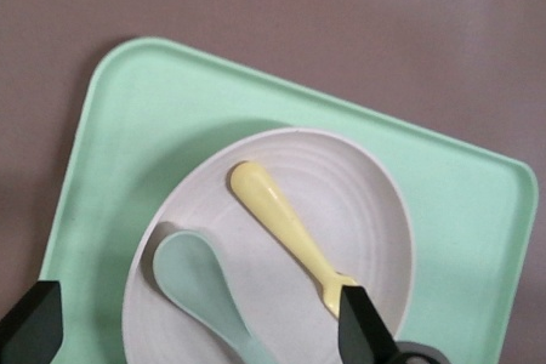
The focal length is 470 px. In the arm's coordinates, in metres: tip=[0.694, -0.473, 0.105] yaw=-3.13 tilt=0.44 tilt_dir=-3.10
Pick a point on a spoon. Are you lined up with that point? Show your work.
Spoon: pixel (187, 268)
Going straight down, the gripper lands at: (141, 245)
Error right in the picture ≈ 0.023 m
Error up in the picture ≈ -0.015 m
Picture right, in the arm's axes = (cos(yaw), sin(yaw)) = (cos(-3.13), sin(-3.13)) = (-1.000, -0.012)
Picture up, in the arm's axes = (-sin(yaw), cos(yaw)) = (0.012, -1.000)
Move = error right × picture right + error up × picture up = 0.023 × (-1.000, -0.012) + (-0.015) × (0.012, -1.000) = (-0.023, 0.015) m
Goal = tip + move = (0.694, -0.473) + (-0.023, 0.015) = (0.671, -0.458) m
Length of the move = √((-0.023)² + 0.015²) = 0.027 m
Lined up (within 0.02 m)? 0.027 ≥ 0.02, so no
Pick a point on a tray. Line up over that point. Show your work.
Tray: pixel (166, 103)
Going straight down, the gripper lands at: (141, 245)
Error right in the picture ≈ 0.020 m
Error up in the picture ≈ 0.072 m
Picture right, in the arm's axes = (cos(yaw), sin(yaw)) = (cos(-3.13), sin(-3.13)) = (-1.000, -0.012)
Picture up, in the arm's axes = (-sin(yaw), cos(yaw)) = (0.012, -1.000)
Move = error right × picture right + error up × picture up = 0.020 × (-1.000, -0.012) + 0.072 × (0.012, -1.000) = (-0.019, -0.072) m
Goal = tip + move = (0.694, -0.473) + (-0.019, -0.072) = (0.675, -0.545) m
Length of the move = √((-0.019)² + (-0.072)²) = 0.074 m
Lined up before the move (within 0.02 m)? 0.074 ≥ 0.02, so no
